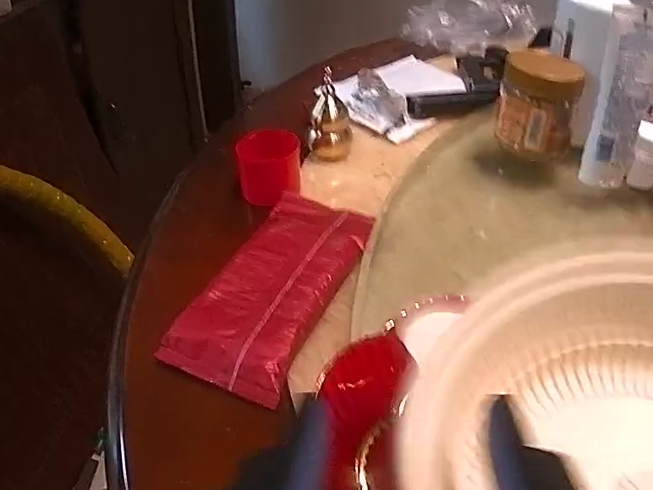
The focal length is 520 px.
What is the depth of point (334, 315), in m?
0.330
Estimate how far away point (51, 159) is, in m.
0.884
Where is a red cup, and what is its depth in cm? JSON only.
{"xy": [266, 166], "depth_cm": 39.4}
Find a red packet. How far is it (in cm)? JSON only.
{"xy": [264, 293], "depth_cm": 32.1}
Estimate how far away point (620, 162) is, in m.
0.405
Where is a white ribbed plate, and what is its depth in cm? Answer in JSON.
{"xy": [632, 403], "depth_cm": 16.4}
